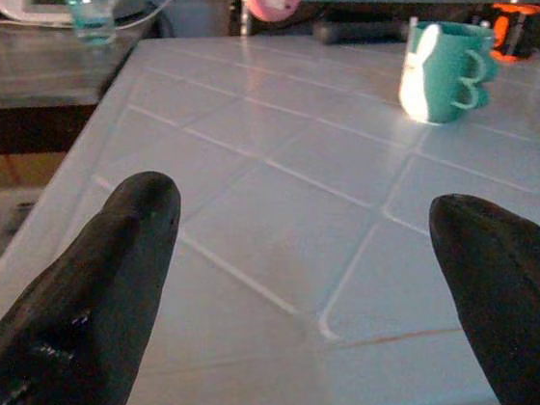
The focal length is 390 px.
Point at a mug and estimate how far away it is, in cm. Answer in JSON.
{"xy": [444, 71], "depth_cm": 36.6}
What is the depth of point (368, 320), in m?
0.189
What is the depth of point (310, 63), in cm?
59.5
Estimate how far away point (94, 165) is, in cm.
31.2
